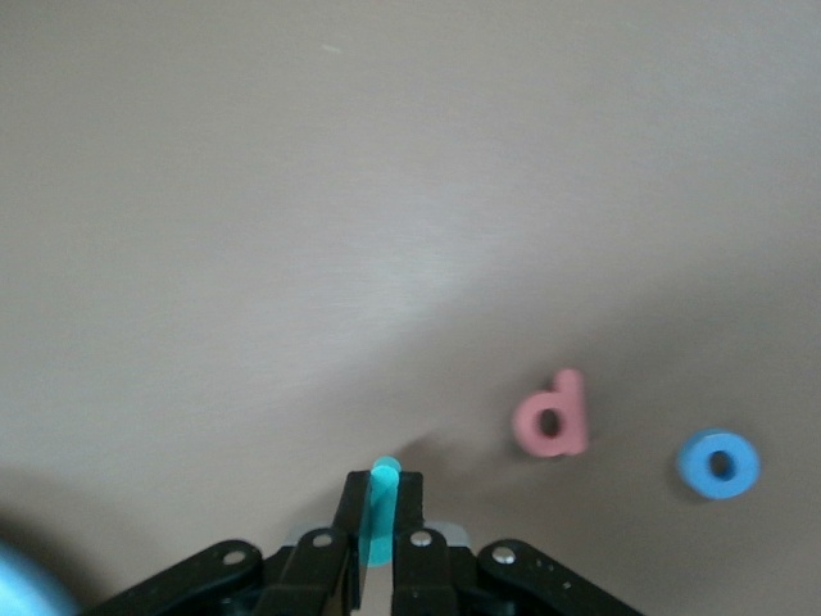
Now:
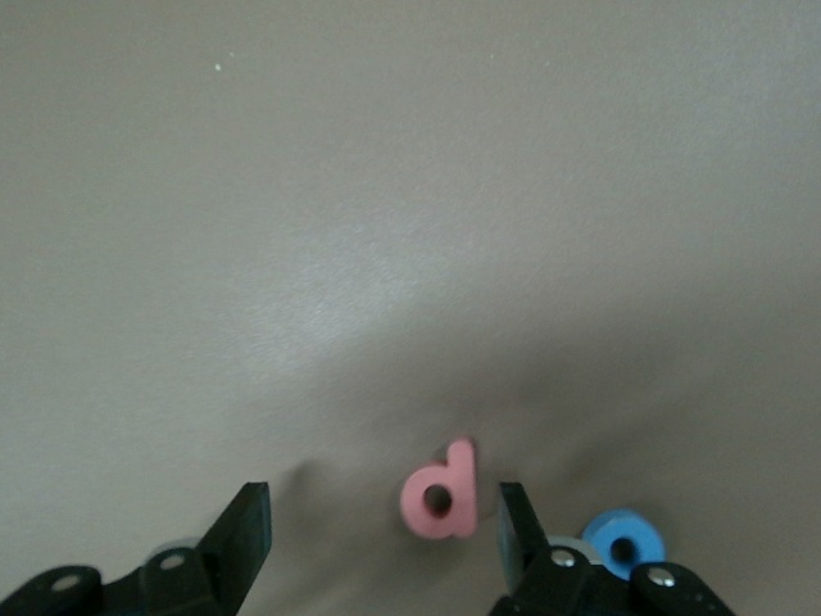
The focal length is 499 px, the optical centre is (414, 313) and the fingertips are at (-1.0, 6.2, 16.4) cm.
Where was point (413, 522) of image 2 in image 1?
[527, 444]
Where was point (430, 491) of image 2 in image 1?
[542, 414]
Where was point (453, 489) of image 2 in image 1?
[564, 412]
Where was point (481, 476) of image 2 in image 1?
[589, 400]
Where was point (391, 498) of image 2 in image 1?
[506, 423]
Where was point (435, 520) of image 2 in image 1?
[548, 440]
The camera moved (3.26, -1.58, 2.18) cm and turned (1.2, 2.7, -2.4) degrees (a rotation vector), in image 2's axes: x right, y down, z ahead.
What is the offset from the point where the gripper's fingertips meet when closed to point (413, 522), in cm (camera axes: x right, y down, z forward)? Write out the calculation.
Same point in image 1: (527, 444)
Lens distortion: small
Without the rotation = (527, 444) rotated by (-1.2, -2.7, 2.4) degrees = (497, 458)
Parallax in x = 497 - 413 = 84 px
Pixels from centre = 497 - 414 = 83 px
Depth = (focal length * move right - pixels from centre * move ahead) / parallax = (499 * 3.26 - 83 * 2.18) / 84 = (1626.74 - 180.94) / 84 = 1445.8 / 84 = 17.2 cm
Right of the camera = (x - centre x) * depth / focal length = (413 - 414) * 17.2 / 499 = 0.0 cm
Down from the camera = (y - centre y) * depth / focal length = (522 - 313) * 17.2 / 499 = 7.2 cm
From the fingertips = (right, down, depth) - fingertips = (0.0, 7.2, 17.2) - (-1.0, 6.2, 16.4) = (1.0, 1.0, 0.8) cm
Would the fingertips close on that exact spot? maybe
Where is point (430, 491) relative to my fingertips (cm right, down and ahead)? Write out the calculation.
Same point in image 1: (542, 414)
Lens distortion: small
Without the rotation = (542, 414) rotated by (-1.2, -2.7, 2.4) degrees = (513, 429)
Parallax in x = 513 - 430 = 83 px
Pixels from centre = 513 - 414 = 99 px
Depth = (focal length * move right - pixels from centre * move ahead) / parallax = (499 * 3.26 - 99 * 2.18) / 83 = (1626.74 - 215.82) / 83 = 1410.92 / 83 = 17.0 cm
Right of the camera = (x - centre x) * depth / focal length = (430 - 414) * 17.0 / 499 = 0.5 cm
Down from the camera = (y - centre y) * depth / focal length = (491 - 313) * 17.0 / 499 = 6.1 cm
From the fingertips = (right, down, depth) - fingertips = (0.5, 6.1, 17.0) - (-1.0, 6.2, 16.4) = (1.5, -0.1, 0.6) cm
Would the fingertips close on that exact spot? maybe
